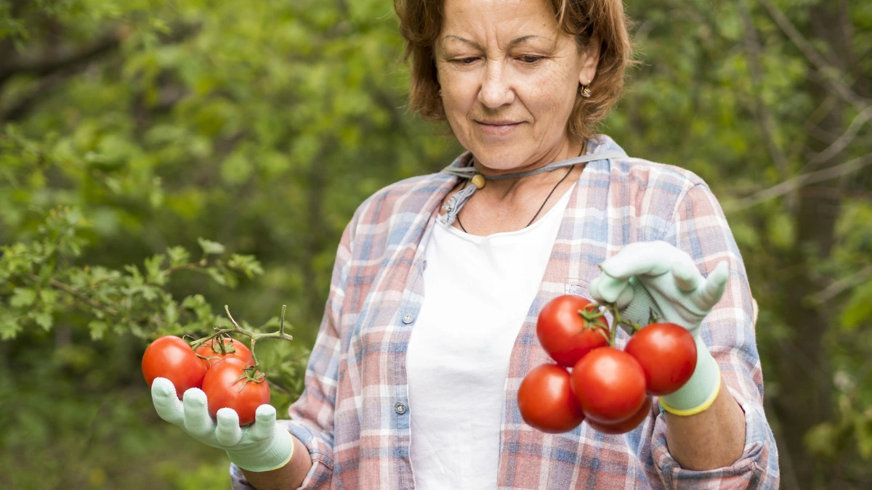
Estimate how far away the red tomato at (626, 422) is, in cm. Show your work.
Edge pixels: (587, 423), (652, 399)
Real size: about 5.6 cm
Size in pixels = sqrt((652 - 587)^2 + (423 - 399)^2) = 69 px
Focal length: about 2380 px
Depth = focal length * real size / size in pixels = 2380 * 5.6 / 69 = 193.2 cm
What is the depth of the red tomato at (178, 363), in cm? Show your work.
Edge pixels: (144, 353), (203, 378)
Real size: about 5.5 cm
Size in pixels = sqrt((203 - 144)^2 + (378 - 353)^2) = 64 px
Depth = focal length * real size / size in pixels = 2380 * 5.5 / 64 = 204.5 cm
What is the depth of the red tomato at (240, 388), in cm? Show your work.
Edge pixels: (201, 389), (269, 389)
Real size: about 5.7 cm
Size in pixels = 269 - 201 = 68 px
Depth = focal length * real size / size in pixels = 2380 * 5.7 / 68 = 199.5 cm
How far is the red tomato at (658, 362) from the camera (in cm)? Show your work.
Edge pixels: (648, 324), (682, 386)
Real size: about 5.6 cm
Size in pixels = sqrt((682 - 648)^2 + (386 - 324)^2) = 71 px
Depth = focal length * real size / size in pixels = 2380 * 5.6 / 71 = 187.7 cm
